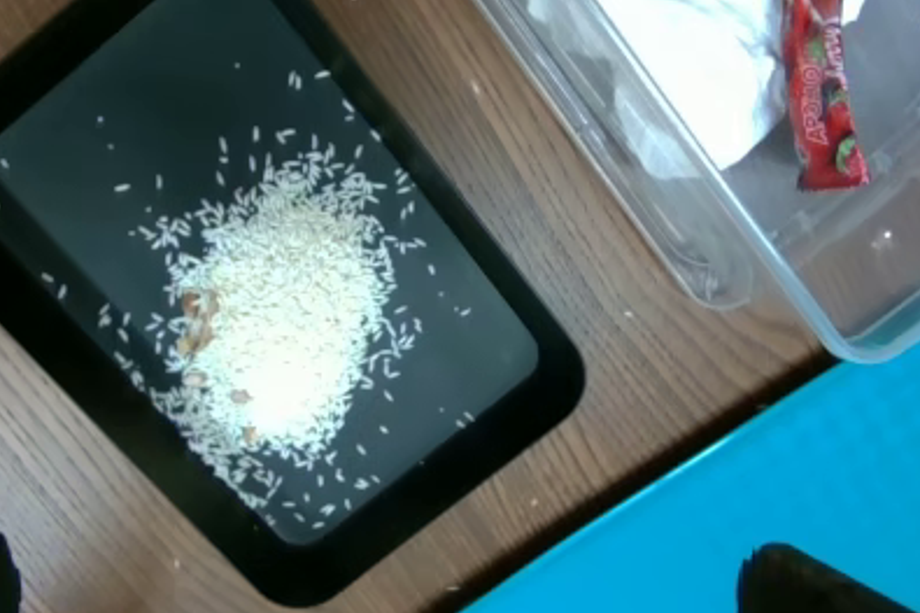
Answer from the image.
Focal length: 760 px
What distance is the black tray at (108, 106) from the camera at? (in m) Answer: 0.343
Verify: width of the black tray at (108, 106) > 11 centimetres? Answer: yep
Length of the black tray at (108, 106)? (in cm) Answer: 29.5
